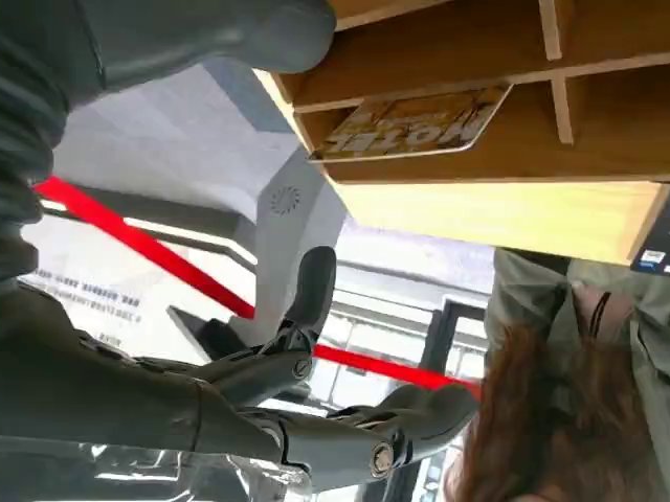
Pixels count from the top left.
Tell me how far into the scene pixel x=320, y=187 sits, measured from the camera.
Approximately 119.3 cm.
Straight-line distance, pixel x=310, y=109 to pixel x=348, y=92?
Approximately 1.7 cm.
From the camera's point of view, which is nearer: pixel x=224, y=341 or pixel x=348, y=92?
Pixel x=348, y=92.
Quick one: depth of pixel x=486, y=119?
Approximately 11.5 cm.
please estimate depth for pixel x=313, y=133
Approximately 18.0 cm.
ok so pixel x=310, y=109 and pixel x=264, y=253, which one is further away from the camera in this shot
Pixel x=264, y=253.
